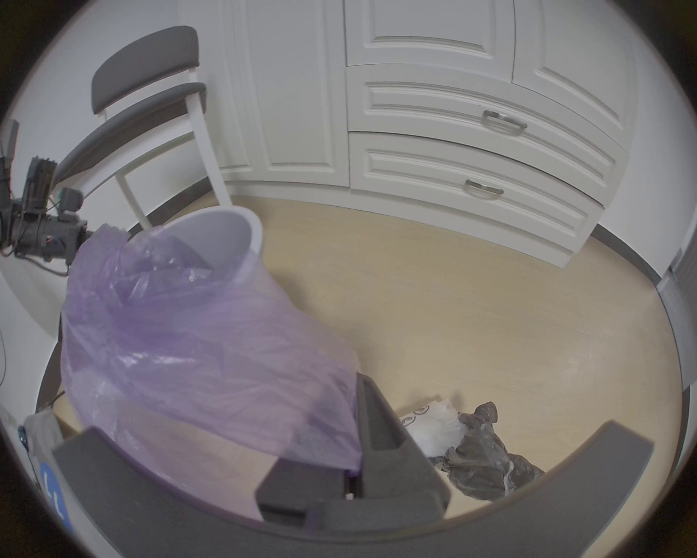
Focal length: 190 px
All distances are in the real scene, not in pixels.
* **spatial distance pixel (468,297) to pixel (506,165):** 353 mm
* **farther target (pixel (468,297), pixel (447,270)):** Pixel (447,270)
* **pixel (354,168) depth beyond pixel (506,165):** 195 mm
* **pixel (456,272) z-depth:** 433 mm
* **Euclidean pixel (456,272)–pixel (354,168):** 426 mm
